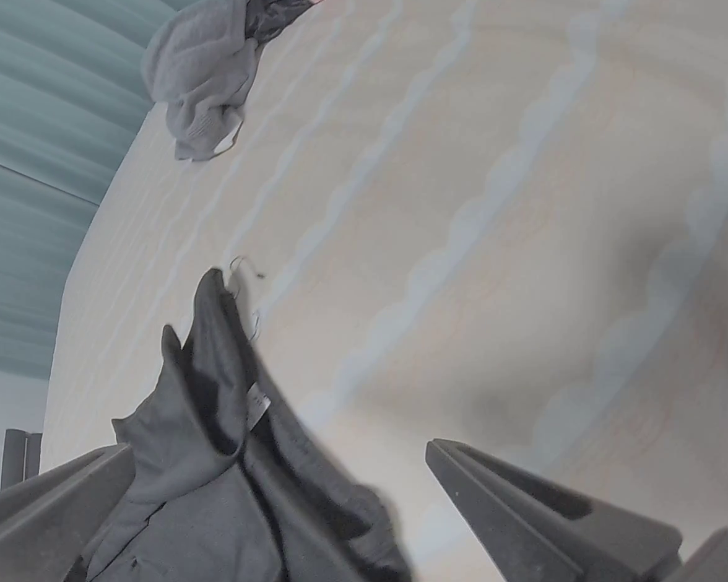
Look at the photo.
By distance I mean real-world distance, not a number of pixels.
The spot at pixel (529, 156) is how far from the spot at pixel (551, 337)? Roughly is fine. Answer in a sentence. Measured point to point, the spot at pixel (551, 337) and the spot at pixel (529, 156) are 3 inches apart.
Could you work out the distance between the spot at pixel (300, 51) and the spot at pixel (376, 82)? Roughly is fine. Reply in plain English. Straight-line distance, the spot at pixel (300, 51) to the spot at pixel (376, 82): 6 inches.
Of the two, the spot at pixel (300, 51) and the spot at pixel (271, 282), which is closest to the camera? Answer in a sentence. Of the spot at pixel (300, 51) and the spot at pixel (271, 282), the one in front from the camera's view is the spot at pixel (271, 282).
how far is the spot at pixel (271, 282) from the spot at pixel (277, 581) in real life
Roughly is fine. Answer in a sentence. Taking depth into account, the spot at pixel (277, 581) and the spot at pixel (271, 282) are 7 inches apart.
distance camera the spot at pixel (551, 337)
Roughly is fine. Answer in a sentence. The camera is separated from the spot at pixel (551, 337) by 4 inches.
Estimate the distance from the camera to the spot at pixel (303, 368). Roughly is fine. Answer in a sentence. The spot at pixel (303, 368) has a depth from the camera of 7 inches.
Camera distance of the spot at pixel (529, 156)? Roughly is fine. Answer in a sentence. From the lens, the spot at pixel (529, 156) is about 5 inches away.
